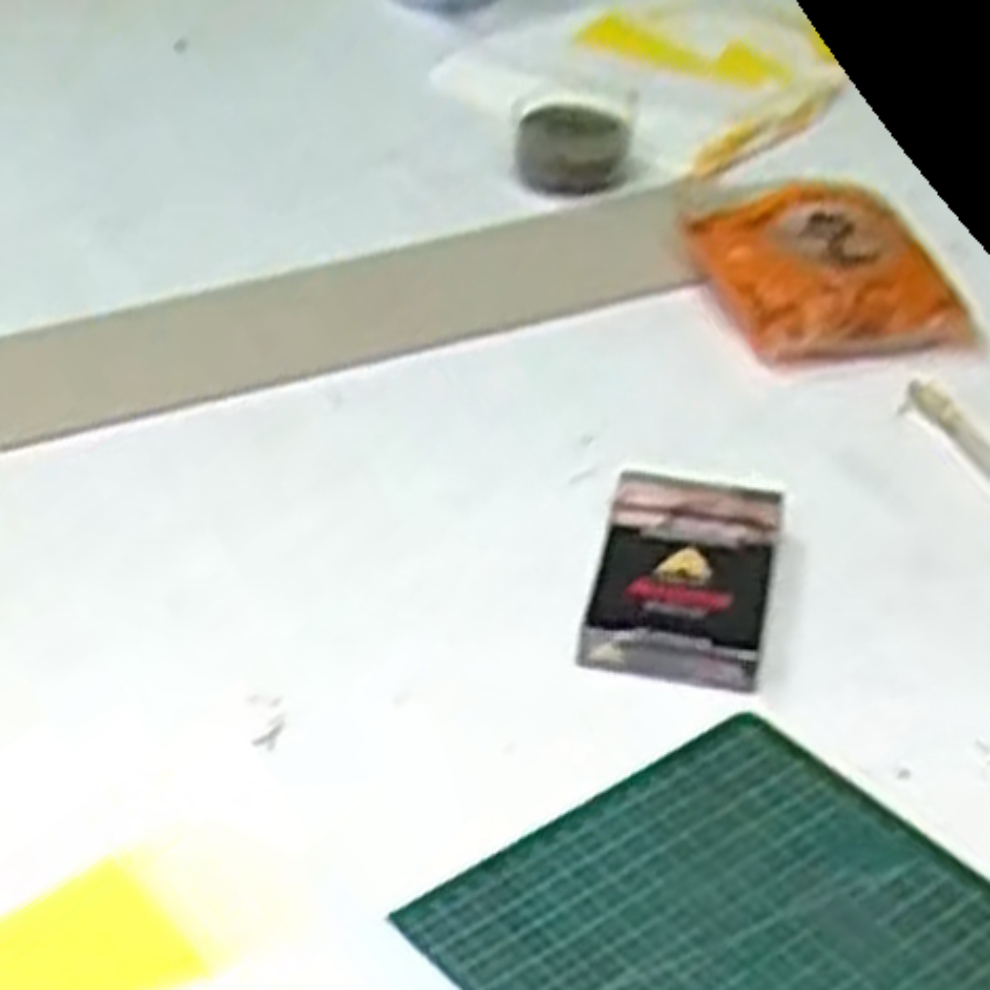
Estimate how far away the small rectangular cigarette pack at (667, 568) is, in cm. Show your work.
Edge pixels: (697, 479), (665, 680)
Actual span ≈ 7.3 cm
Apparent span = √((697 - 665)² + (680 - 479)²) = 204 px
Focal length ≈ 1680 px
Depth = focal length · actual span / apparent span = 1680 · 7.3 / 204 = 60.1 cm
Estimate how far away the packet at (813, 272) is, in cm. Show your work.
Edge pixels: (683, 221), (978, 343)
Actual span ≈ 14.1 cm
Apparent span = √((978 - 683)² + (343 - 221)²) = 319 px
Depth = focal length · actual span / apparent span = 1680 · 14.1 / 319 = 74.3 cm
